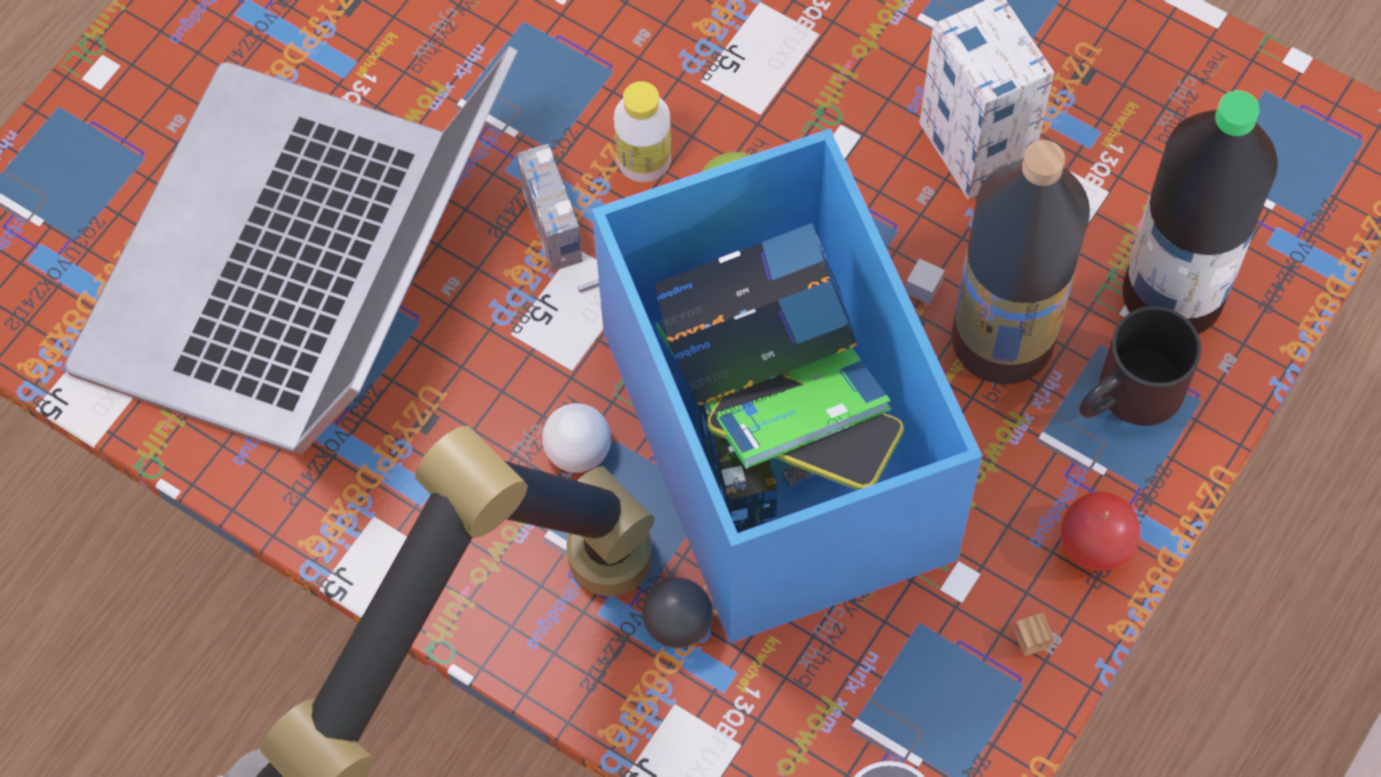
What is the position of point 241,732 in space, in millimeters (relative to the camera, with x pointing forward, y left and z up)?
(2877, 490, -375)

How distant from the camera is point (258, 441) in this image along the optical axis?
7.241 ft

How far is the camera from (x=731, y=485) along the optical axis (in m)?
2.094

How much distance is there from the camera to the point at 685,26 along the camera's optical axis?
2.375 metres

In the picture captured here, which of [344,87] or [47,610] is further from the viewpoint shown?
[47,610]

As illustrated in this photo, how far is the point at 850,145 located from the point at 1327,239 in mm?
420

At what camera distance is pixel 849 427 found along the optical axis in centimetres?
204.5

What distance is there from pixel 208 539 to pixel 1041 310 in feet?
4.000

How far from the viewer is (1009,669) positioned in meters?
2.122

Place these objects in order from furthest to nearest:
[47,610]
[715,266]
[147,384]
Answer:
1. [47,610]
2. [147,384]
3. [715,266]

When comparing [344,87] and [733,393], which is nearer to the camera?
[733,393]

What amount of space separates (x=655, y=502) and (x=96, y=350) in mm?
494

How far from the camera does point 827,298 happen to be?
2.015m

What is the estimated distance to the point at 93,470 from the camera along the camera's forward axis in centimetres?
300.7

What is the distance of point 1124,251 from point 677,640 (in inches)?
20.94

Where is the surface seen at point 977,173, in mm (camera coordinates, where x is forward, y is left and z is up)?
(2260, -246, 185)

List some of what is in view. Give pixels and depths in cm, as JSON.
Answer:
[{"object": "bottle", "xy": [1019, 265], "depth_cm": 202.9}, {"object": "box", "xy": [549, 207], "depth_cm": 222.3}]

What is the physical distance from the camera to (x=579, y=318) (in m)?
2.255
